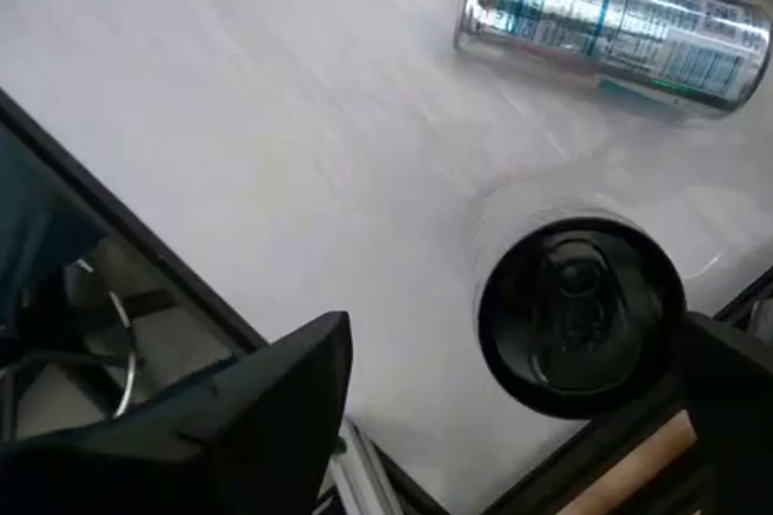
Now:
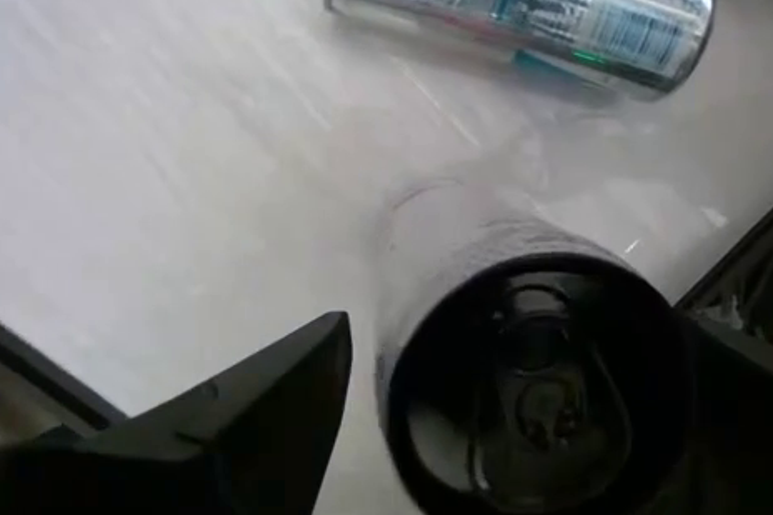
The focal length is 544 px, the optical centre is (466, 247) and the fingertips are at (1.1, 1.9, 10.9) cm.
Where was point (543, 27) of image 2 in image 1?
[625, 60]
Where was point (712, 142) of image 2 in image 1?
out of view
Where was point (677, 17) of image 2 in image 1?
[737, 51]
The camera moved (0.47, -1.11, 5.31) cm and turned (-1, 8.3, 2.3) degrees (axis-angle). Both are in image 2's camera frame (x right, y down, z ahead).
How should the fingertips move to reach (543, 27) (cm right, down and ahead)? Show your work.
Same point in image 1: (625, 60)
Lens distortion: small
With the camera's turn undone = (625, 60) rotated by (1, -8.3, -2.3) degrees = (536, 51)
Disparity in y = 51 − 27 = 24 px
Pixels from centre = 51 − 247 = -196 px
Depth = (focal length × move down − pixels from centre × move ahead) ÷ disparity = (544 × (-1.11) − (-196) × 5.31) ÷ 24 = (-603.84 − (-1040.76)) ÷ 24 = 436.92 ÷ 24 = 18.2 cm
Right of the camera = (x − centre x) × depth ÷ focal length = (543 − 466) × 18.2 ÷ 544 = 2.6 cm
Down from the camera = (y − centre y) × depth ÷ focal length = (27 − 247) × 18.2 ÷ 544 = -7.4 cm
Offset = (right, down, depth) − fingertips = (2.6, -7.4, 18.2) − (1.1, 1.9, 10.9) = (1.5, -9.3, 7.3) cm
Would the fingertips close on that exact spot? no
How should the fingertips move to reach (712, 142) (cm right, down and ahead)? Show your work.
Same point in image 1: out of view, so can't triangulate
Depth ≈ 24.7 cm
Right of the camera = (x − centre x) × depth ÷ focal length = (712 − 466) × 24.7 ÷ 544 = 11.2 cm
Down from the camera = (y − centre y) × depth ÷ focal length = (142 − 247) × 24.7 ÷ 544 = -4.8 cm
Offset = (right, down, depth) − fingertips = (11.2, -4.8, 24.7) − (1.1, 1.9, 10.9) = (10.1, -6.7, 13.8) cm
Would the fingertips close on that exact spot? no
